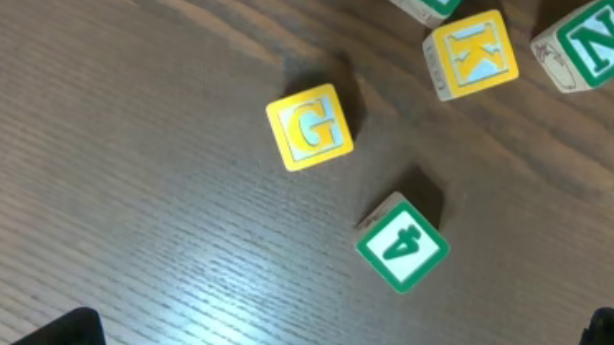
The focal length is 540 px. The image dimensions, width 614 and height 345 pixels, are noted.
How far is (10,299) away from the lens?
0.27m

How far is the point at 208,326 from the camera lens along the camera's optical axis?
26.6cm

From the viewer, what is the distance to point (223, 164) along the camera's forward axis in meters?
0.26

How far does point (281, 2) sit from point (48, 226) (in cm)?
15.5

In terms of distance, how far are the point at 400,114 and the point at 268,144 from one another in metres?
0.06

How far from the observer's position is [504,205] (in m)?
0.25

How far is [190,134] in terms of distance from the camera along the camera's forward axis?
0.26m

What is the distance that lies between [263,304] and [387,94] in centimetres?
11.7

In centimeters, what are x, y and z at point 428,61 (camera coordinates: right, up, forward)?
(5.6, 5.1, 24.3)

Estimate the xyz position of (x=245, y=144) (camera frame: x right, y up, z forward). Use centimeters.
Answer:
(-2.9, 1.4, 25.8)

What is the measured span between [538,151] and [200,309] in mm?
180

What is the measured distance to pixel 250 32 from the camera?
0.830 feet

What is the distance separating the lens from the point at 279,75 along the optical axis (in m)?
0.25

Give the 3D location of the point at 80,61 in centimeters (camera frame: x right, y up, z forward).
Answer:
(-10.8, 5.3, 25.9)

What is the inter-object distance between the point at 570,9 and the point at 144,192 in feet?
0.72

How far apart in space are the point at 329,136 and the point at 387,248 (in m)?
0.05

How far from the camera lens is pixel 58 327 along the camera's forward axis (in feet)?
0.29

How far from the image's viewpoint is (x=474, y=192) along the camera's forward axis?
25.3cm
